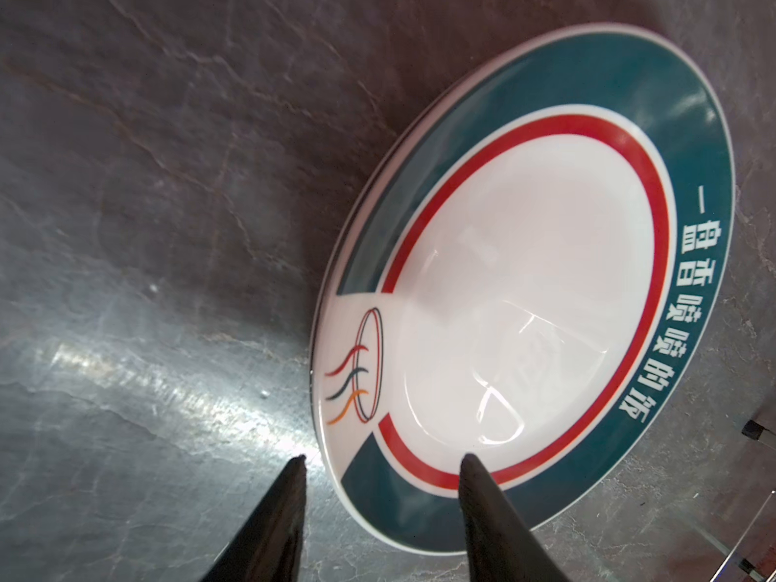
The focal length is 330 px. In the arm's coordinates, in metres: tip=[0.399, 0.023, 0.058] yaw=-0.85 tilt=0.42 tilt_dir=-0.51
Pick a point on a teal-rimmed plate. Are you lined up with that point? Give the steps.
Teal-rimmed plate: pixel (502, 310)
Where the gripper would land: (360, 422)
Offset right in the image ≈ 0.068 m
Offset up in the image ≈ 0.024 m
Image right, in the arm's axes = (cos(yaw), sin(yaw)) = (cos(-0.85), sin(-0.85)) = (0.660, -0.751)
Image up, in the arm's axes = (-sin(yaw), cos(yaw)) = (0.751, 0.660)
Move = offset right * image right + offset up * image up = 0.068 * (0.660, -0.751) + 0.024 * (0.751, 0.660) = (0.063, -0.035) m
Target = tip + move = (0.399, 0.023) + (0.063, -0.035) = (0.462, -0.012) m
Length of the move = sqrt(0.063^2 + (-0.035)^2) = 0.072 m
Lined up (within 0.02 m)? 0.072 >= 0.02, so no
